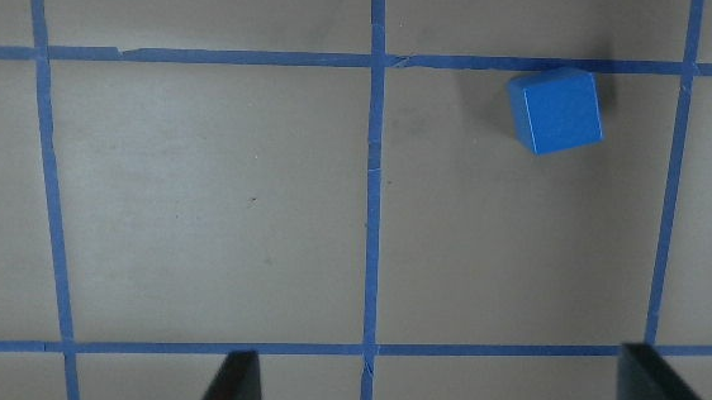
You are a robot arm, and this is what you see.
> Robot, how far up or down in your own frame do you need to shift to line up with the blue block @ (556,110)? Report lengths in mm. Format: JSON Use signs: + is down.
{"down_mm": -56}
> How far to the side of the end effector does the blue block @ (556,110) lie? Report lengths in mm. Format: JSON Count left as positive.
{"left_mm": -99}
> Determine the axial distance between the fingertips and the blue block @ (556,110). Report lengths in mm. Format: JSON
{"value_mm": 247}
